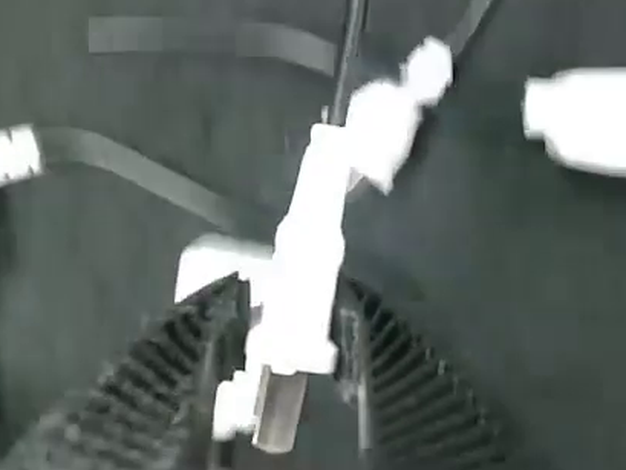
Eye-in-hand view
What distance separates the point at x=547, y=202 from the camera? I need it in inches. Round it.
8 inches
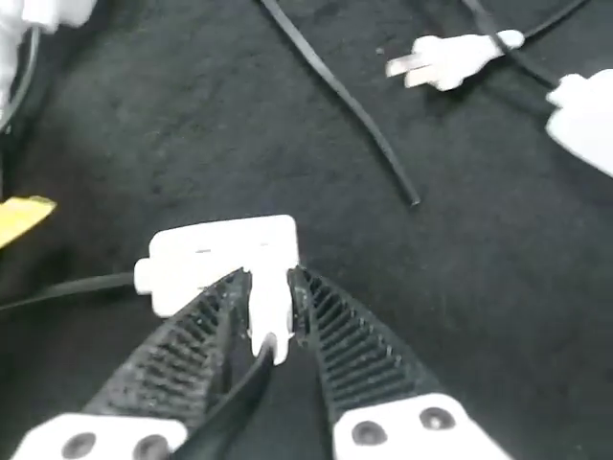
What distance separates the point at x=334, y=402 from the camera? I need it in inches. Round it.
3 inches
